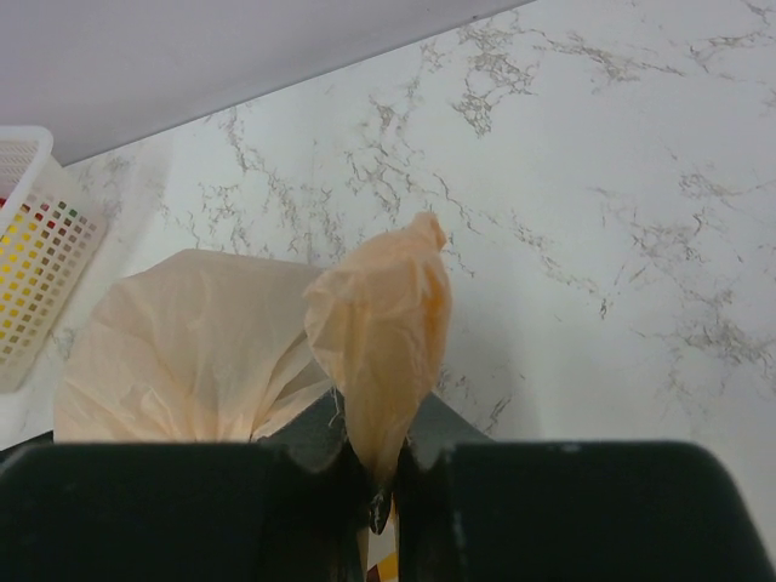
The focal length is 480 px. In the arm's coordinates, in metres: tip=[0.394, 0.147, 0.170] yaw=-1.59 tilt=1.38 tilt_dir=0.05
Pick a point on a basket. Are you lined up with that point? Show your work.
Basket: pixel (52, 227)
Where the gripper would land, going straight down: (477, 446)
Error right in the picture ≈ -0.356 m
Error up in the picture ≈ 0.207 m
Picture right, in the arm's axes = (cos(yaw), sin(yaw)) = (cos(-1.59), sin(-1.59)) = (-0.019, -1.000)
Picture up, in the arm's axes = (-sin(yaw), cos(yaw)) = (1.000, -0.019)
Move = error right × picture right + error up × picture up = -0.356 × (-0.019, -1.000) + 0.207 × (1.000, -0.019) = (0.214, 0.352) m
Goal = tip + move = (0.394, 0.147) + (0.214, 0.352) = (0.608, 0.499) m
Distance to move = √(0.214² + 0.352²) = 0.412 m
Lined up (within 0.02 m)? 0.412 ≥ 0.02, so no
